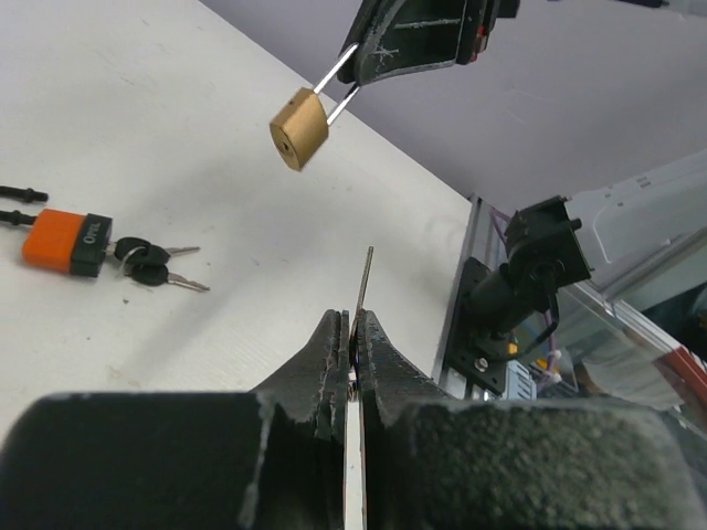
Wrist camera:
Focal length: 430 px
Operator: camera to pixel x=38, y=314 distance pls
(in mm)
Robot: 254
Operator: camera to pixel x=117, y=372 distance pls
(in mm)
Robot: 257
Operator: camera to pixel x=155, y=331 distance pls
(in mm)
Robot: 285
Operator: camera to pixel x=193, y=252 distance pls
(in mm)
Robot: 345
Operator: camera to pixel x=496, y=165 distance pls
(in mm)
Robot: 709
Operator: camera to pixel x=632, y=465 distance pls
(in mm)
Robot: 30
